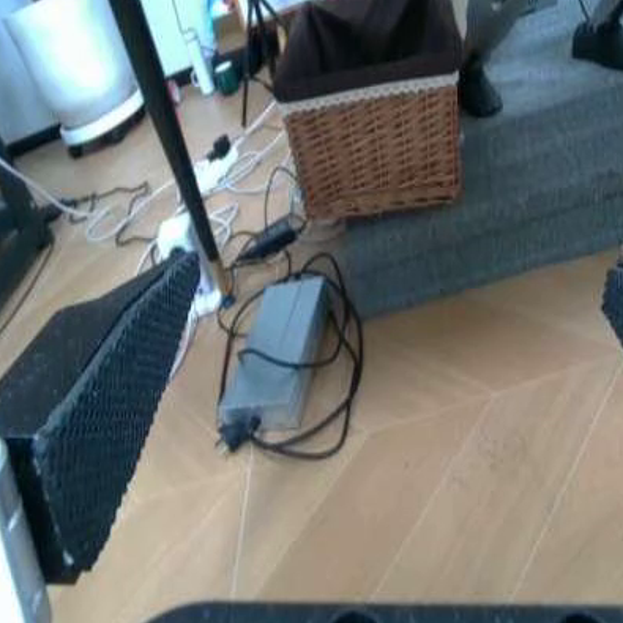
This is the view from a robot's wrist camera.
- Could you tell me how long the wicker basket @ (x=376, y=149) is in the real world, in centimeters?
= 28.3
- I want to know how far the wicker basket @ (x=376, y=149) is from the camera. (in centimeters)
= 89.3
